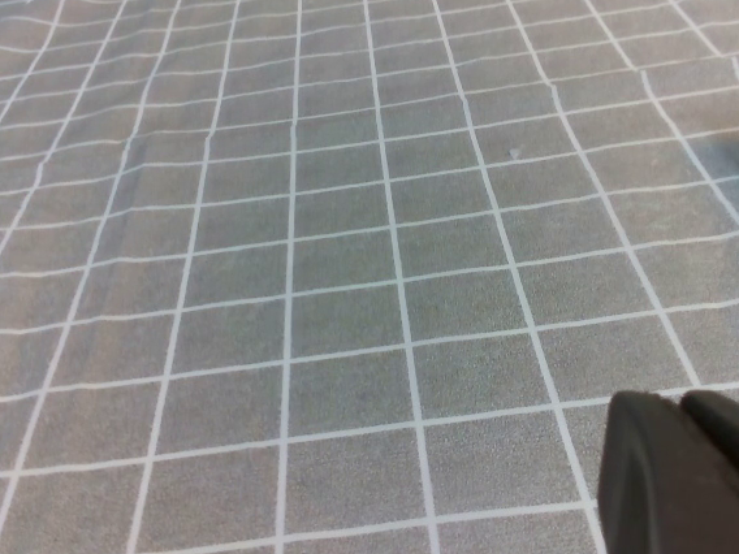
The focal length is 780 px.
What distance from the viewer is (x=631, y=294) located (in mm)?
325

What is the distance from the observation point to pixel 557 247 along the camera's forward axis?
0.353 meters

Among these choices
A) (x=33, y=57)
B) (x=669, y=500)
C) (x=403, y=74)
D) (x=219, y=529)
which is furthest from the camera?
(x=33, y=57)

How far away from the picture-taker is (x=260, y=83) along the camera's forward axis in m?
0.522

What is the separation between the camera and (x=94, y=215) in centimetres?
43.2

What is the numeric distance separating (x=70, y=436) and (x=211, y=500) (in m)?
0.072

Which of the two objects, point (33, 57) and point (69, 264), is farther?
point (33, 57)

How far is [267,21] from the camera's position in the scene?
1.970ft

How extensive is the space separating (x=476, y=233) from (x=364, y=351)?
0.286ft

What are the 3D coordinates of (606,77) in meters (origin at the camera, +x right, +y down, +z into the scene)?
(0.137, -0.115, 0.458)

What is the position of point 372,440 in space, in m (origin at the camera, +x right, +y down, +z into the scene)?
(0.001, 0.060, 0.288)

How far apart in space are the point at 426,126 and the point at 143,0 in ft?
1.163

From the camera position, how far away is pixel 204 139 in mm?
477

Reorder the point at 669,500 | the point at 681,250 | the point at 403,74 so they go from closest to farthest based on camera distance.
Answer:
the point at 669,500 < the point at 681,250 < the point at 403,74

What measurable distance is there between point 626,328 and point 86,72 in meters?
0.447

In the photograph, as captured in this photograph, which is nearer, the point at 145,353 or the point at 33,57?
the point at 145,353

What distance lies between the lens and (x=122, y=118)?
1.694 feet

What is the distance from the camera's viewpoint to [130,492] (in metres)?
0.287

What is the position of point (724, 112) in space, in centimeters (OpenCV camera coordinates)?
(18.5, -8.6, 41.5)

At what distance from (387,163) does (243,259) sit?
0.099m

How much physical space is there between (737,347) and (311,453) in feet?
0.534

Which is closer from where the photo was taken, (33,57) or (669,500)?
(669,500)

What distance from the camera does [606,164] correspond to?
1.295 ft
